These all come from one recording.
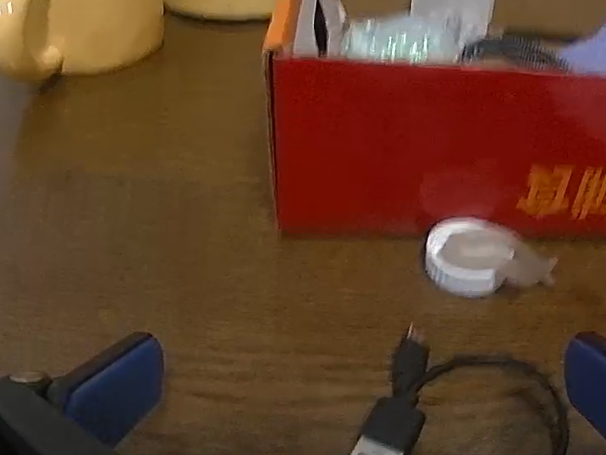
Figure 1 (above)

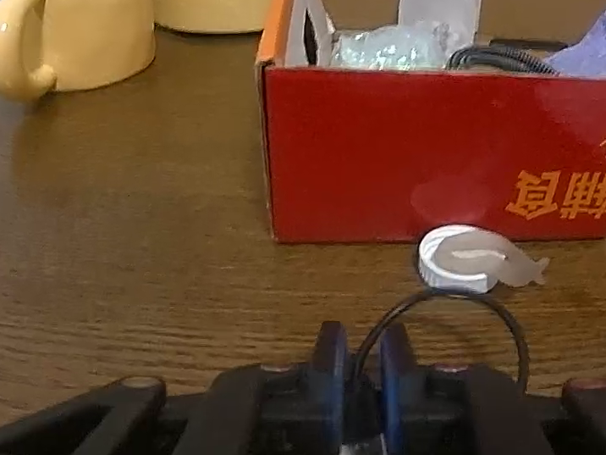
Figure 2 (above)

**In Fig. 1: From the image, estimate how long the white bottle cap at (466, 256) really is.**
around 4.5 centimetres

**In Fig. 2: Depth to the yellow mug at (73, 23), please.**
Looks like 32.7 centimetres.

